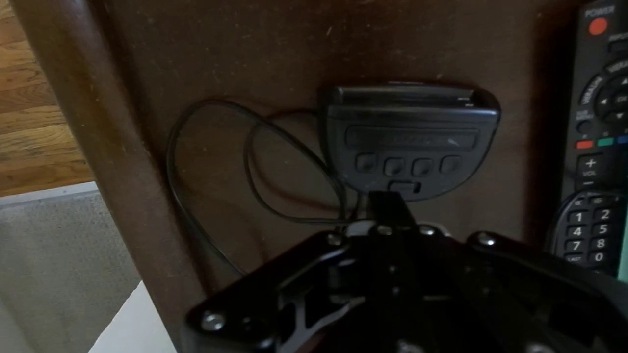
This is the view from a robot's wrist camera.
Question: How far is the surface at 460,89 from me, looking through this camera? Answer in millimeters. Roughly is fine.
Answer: 206 mm.

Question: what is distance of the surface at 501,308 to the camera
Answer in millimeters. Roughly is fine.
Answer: 81 mm.

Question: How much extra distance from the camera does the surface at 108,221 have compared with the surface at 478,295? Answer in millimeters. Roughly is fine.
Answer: 978 mm.

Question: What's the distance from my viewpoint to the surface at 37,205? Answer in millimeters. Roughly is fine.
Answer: 1055 mm.

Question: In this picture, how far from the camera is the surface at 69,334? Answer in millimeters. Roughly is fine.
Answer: 1263 mm.

